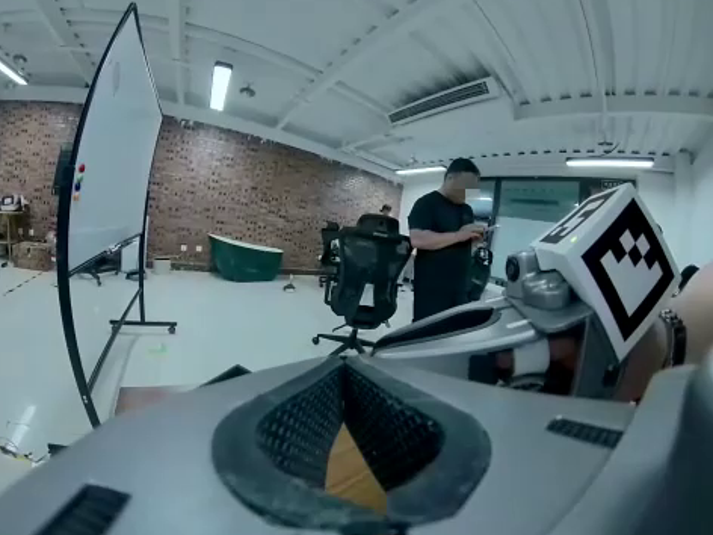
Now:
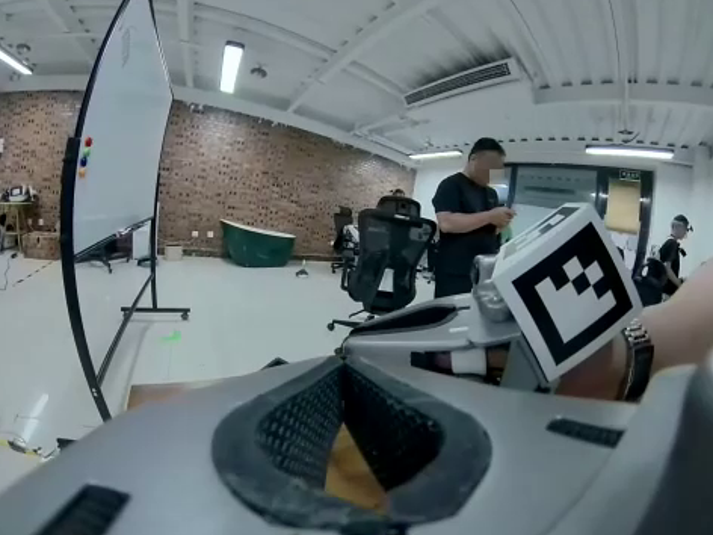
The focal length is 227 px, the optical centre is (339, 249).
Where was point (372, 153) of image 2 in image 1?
[359, 169]
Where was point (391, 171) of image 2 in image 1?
[379, 186]
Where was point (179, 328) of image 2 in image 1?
[166, 341]
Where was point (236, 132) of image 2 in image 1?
[225, 148]
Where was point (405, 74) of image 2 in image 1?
[389, 94]
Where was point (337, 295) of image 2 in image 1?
[322, 309]
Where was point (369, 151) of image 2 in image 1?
[356, 167]
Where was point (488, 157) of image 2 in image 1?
[463, 178]
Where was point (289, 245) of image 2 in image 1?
[277, 260]
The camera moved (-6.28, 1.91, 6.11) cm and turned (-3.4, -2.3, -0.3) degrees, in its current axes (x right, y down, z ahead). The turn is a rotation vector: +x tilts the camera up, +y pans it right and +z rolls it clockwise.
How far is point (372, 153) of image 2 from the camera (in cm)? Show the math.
Match in image 1: (359, 169)
Lens distortion: small
With the camera's turn undone = (359, 169) rotated by (3.4, 2.3, 0.3) degrees = (369, 153)
Disparity in x = 369 - 372 = -3 px, too small to triangulate
Depth ≈ 483.7 cm
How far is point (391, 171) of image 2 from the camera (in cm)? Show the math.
Match in image 1: (379, 186)
Lens distortion: small
With the camera's turn undone = (379, 186) rotated by (3.4, 2.3, 0.3) degrees = (390, 171)
Disparity in x = 390 - 391 = -1 px, too small to triangulate
Depth ≈ 521.1 cm
